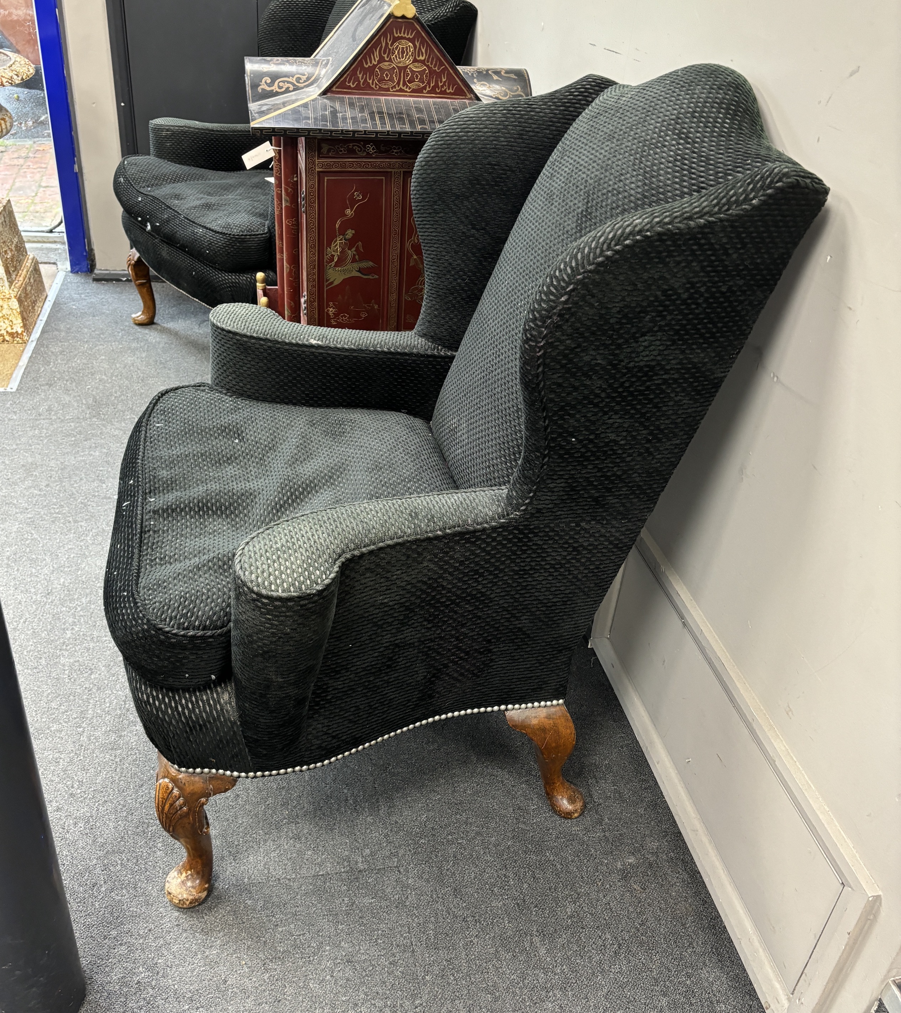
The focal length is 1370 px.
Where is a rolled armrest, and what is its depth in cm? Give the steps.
Location: (310, 598)
Opposite edges: (235, 693), (450, 490)
Apparent size = sqrt((450 - 235)^2 + (693 - 490)^2) = 296 px
Actual size ≈ 35.2 cm
Distance = focal length * actual size / apparent size = 1370 * 35.2 / 296 = 162.9 cm
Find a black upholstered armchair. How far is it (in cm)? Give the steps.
Location: (452, 503)
Opposite edges: (160, 752), (774, 150)
Apparent size = sqrt((774 - 160)^2 + (752 - 150)^2) = 860 px
Actual size ≈ 109.0 cm
Distance = focal length * actual size / apparent size = 1370 * 109.0 / 860 = 173.6 cm
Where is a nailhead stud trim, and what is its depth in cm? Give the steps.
Location: (369, 743)
Opposite edges: (177, 770), (560, 700)
Apparent size = sqrt((560 - 177)^2 + (770 - 700)^2) = 389 px
Actual size ≈ 51.2 cm
Distance = focal length * actual size / apparent size = 1370 * 51.2 / 389 = 180.3 cm
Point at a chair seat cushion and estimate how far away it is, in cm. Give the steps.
Location: (230, 499)
Opposite edges: (109, 606), (388, 411)
Apparent size = sqrt((388 - 109)^2 + (606 - 411)^2) = 340 px
Actual size ≈ 48.5 cm
Distance = focal length * actual size / apparent size = 1370 * 48.5 / 340 = 195.4 cm
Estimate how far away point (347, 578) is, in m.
1.640
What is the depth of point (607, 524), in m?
1.749
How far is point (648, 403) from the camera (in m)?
1.638
